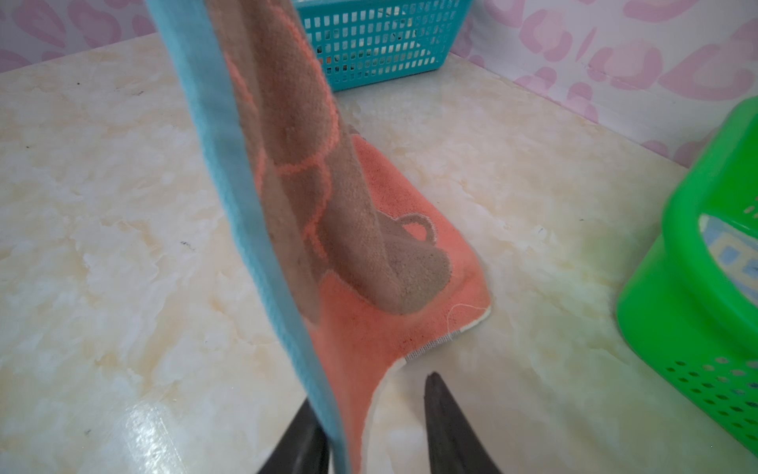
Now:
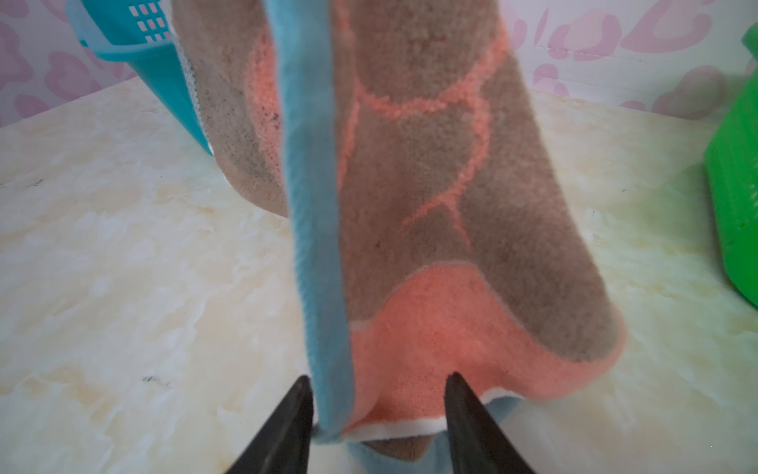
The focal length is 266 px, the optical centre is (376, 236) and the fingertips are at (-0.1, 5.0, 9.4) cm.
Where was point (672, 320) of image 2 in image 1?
[548, 323]
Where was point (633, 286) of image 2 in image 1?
[534, 292]
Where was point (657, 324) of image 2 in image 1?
[534, 322]
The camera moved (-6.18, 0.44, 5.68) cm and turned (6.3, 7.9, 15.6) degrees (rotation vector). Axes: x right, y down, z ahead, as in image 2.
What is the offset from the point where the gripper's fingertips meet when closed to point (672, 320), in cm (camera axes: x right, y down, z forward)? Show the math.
Match in image 1: (548, 323)
Lens distortion: small
With the camera's turn undone = (548, 323) rotated by (-6.3, -7.9, -15.6) degrees = (524, 305)
Parallax in x = 524 - 672 = -148 px
Pixels from centre = 524 - 376 = 148 px
Depth = (focal length · move right - pixels from centre · move ahead) / parallax = (266 · (-6.18) - 148 · 5.68) / (-148) = (-1643.88 - 840.64) / (-148) = -2484.52 / (-148) = 16.8 cm
Right of the camera ≈ 18.7 cm
Down from the camera ≈ 5.0 cm
From the fingertips = (right, down, depth) - fingertips = (18.7, 5.0, 16.8) - (-0.1, 5.0, 9.4) = (18.8, 0.0, 7.4) cm
Is that point where the fingertips would close? no
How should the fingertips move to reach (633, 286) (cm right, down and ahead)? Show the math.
Match in image 1: (534, 292)
Lens distortion: small
With the camera's turn undone = (534, 292) rotated by (-6.3, -7.9, -15.6) degrees = (503, 280)
Parallax in x = 503 - 633 = -130 px
Pixels from centre = 503 - 376 = 127 px
Depth = (focal length · move right - pixels from centre · move ahead) / parallax = (266 · (-6.18) - 127 · 5.68) / (-130) = (-1643.88 - 721.36) / (-130) = -2365.24 / (-130) = 18.2 cm
Right of the camera ≈ 17.6 cm
Down from the camera ≈ 3.2 cm
From the fingertips = (right, down, depth) - fingertips = (17.6, 3.2, 18.2) - (-0.1, 5.0, 9.4) = (17.7, -1.8, 8.8) cm
Is that point where the fingertips would close? no
